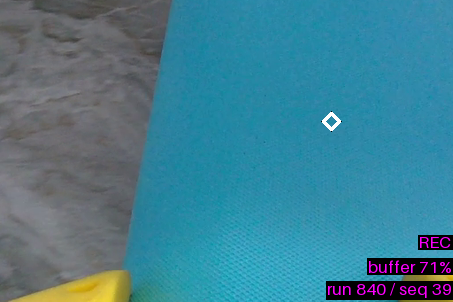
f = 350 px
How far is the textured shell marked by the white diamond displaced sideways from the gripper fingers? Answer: 2.1cm to the right
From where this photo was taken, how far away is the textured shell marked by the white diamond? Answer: 12.0cm
